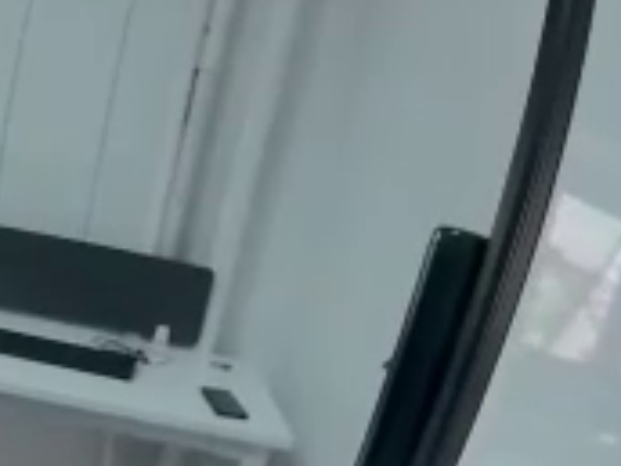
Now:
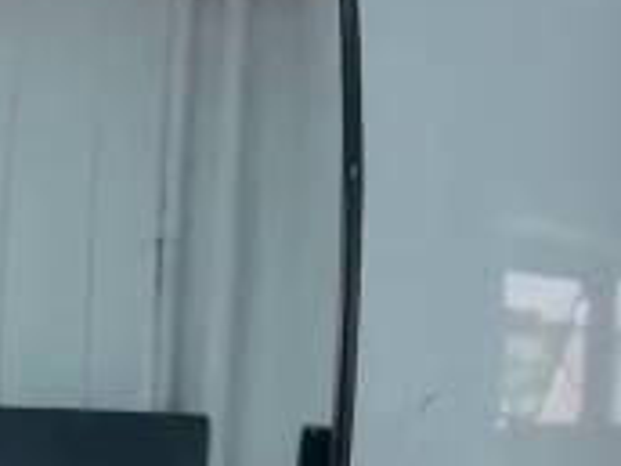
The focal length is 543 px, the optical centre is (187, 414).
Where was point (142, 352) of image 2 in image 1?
[156, 186]
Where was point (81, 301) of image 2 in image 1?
[96, 124]
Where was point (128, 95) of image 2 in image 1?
out of view
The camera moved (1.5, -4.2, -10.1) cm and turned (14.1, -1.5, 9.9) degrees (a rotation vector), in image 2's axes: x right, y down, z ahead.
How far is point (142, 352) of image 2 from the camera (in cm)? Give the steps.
Match in image 1: (156, 186)
Lens distortion: too large to triangulate
Estimated depth ≈ 177.1 cm
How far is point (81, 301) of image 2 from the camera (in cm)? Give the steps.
Match in image 1: (96, 124)
Lens distortion: too large to triangulate
Estimated depth ≈ 176.3 cm
